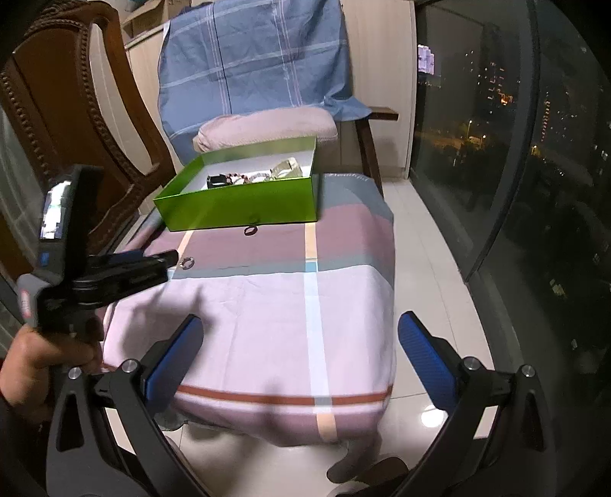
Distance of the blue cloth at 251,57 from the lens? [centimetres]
About 80.1 centimetres
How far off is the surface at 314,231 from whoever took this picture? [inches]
About 12.9 inches
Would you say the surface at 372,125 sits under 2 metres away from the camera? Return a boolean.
True
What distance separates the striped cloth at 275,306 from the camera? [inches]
About 9.8 inches
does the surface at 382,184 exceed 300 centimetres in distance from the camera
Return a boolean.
False
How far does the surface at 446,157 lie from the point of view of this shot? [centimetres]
About 82.7 centimetres
